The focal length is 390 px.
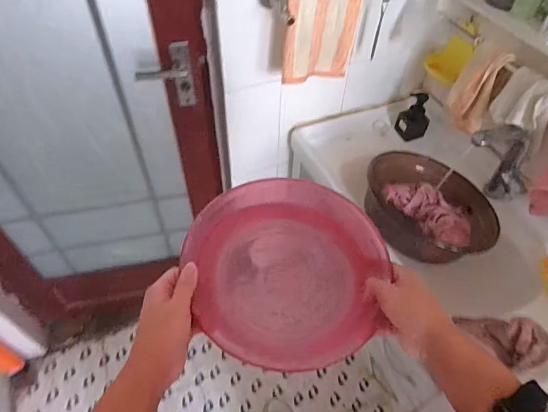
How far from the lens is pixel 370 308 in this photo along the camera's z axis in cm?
47.7

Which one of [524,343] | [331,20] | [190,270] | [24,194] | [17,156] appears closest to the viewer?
[190,270]

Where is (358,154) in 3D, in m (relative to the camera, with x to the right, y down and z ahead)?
(0.243, -0.149, 1.117)

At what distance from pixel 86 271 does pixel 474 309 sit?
112.7cm

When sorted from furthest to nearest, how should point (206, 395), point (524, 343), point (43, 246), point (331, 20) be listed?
point (206, 395) > point (43, 246) > point (331, 20) > point (524, 343)

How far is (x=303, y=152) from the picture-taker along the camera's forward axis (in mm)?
1012

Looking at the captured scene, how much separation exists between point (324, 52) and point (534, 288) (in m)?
0.68

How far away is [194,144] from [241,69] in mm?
238

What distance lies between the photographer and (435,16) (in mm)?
911

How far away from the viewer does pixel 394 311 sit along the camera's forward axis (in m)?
0.42

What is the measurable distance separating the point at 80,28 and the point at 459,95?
82.0 centimetres

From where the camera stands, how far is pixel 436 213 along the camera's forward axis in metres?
0.94

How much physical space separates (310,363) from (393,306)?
11.1 centimetres

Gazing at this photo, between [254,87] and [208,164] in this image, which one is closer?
[254,87]

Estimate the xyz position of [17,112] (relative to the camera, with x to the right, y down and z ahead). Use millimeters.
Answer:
(-533, -193, 804)

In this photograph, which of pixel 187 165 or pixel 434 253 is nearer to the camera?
pixel 434 253

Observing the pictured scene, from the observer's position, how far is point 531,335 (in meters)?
0.70

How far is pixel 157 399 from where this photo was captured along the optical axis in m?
0.39

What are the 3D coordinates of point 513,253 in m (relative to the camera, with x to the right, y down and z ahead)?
(0.539, 0.107, 0.870)

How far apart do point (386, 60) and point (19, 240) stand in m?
1.10

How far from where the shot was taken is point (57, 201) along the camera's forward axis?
105.3 centimetres

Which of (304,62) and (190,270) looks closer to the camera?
(190,270)

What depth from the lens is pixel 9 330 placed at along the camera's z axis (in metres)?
1.26
